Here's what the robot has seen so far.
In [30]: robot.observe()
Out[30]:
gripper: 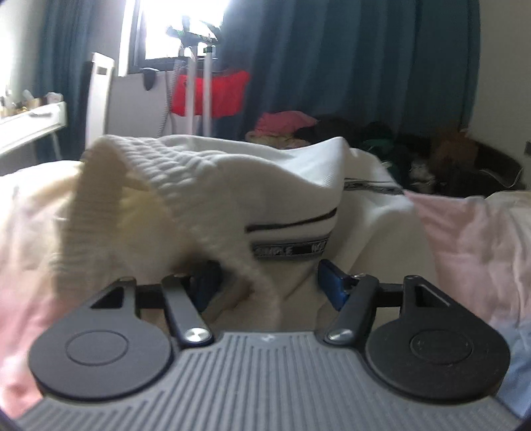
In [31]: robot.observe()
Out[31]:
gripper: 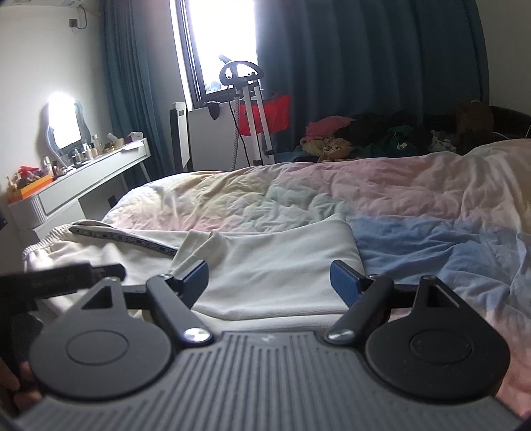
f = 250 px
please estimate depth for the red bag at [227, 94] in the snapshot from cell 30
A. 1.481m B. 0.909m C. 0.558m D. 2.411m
B.
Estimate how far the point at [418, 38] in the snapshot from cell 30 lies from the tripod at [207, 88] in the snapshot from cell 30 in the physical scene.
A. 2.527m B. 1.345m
B.
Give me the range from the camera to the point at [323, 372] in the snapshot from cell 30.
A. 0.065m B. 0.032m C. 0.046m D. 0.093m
C.
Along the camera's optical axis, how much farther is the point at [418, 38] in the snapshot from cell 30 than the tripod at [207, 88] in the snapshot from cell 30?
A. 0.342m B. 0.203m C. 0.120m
B.
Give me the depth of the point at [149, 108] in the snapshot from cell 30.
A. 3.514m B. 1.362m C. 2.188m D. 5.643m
B.
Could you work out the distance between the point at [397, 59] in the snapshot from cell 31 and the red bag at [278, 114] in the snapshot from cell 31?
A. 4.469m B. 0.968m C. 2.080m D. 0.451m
B.
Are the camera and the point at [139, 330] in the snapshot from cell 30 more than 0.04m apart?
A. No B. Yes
B.
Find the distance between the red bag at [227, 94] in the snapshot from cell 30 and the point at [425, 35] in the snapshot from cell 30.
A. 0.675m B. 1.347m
B.
